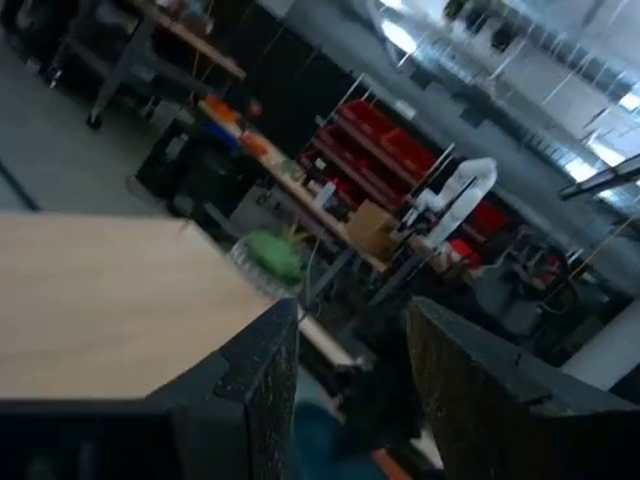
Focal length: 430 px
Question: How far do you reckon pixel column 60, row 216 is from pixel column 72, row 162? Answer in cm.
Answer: Just about 291.3cm.

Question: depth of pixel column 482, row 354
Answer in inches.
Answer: I'd estimate 2.9in.

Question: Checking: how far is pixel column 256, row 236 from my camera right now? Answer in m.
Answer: The camera is 0.700m from pixel column 256, row 236.

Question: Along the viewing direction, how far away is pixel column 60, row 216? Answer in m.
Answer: Its depth is about 0.386m.

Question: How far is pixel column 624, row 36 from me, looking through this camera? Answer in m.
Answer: Somewhere near 3.274m.

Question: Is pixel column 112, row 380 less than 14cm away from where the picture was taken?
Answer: no

